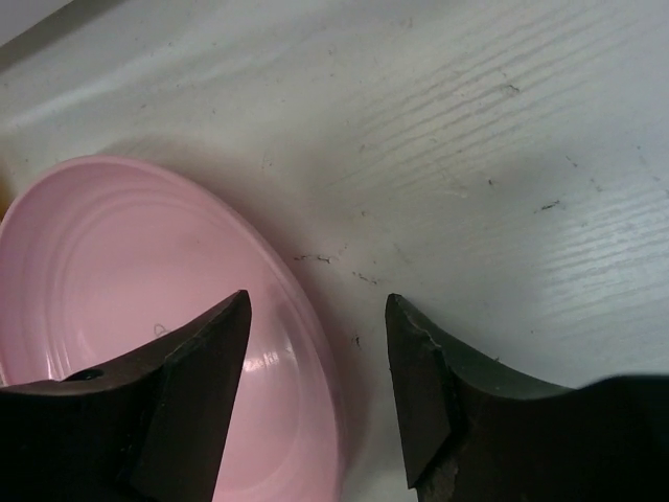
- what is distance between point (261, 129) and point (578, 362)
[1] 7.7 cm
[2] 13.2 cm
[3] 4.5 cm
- 2
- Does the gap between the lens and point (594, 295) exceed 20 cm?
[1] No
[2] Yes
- 1
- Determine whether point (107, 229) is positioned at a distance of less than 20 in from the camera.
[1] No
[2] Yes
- 2
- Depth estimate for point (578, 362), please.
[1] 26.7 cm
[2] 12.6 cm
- 2
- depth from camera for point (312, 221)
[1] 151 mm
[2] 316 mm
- 1
